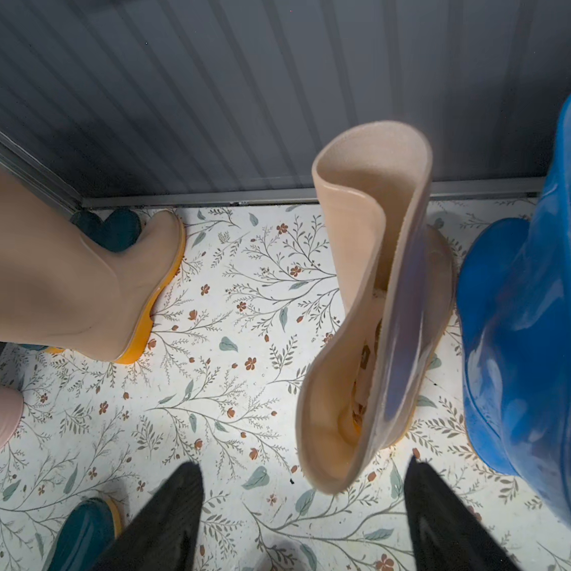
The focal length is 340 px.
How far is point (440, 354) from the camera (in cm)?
37.5
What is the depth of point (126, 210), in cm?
59.9
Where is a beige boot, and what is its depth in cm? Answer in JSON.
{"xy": [371, 169], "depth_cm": 17.1}
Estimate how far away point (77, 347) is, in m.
0.433
